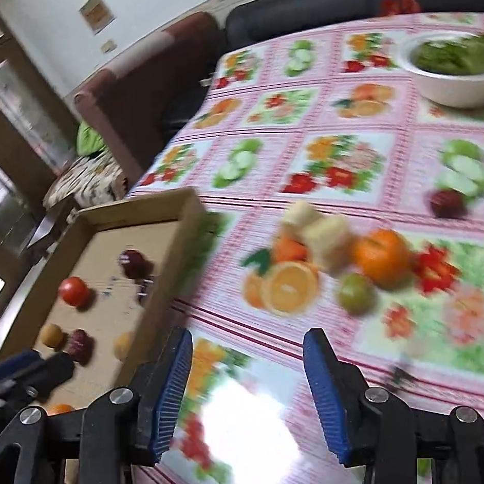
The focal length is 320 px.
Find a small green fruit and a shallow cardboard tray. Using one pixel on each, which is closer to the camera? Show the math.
Small green fruit: pixel (356, 293), depth ≈ 18.5 cm
Shallow cardboard tray: pixel (180, 229), depth ≈ 27.0 cm
Comparison: 18.5 < 27.0
Closer: small green fruit
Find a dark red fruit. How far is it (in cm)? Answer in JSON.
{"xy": [447, 204], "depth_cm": 19.3}
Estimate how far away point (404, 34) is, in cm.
34.3
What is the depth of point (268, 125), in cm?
39.1
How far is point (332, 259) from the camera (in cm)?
21.1
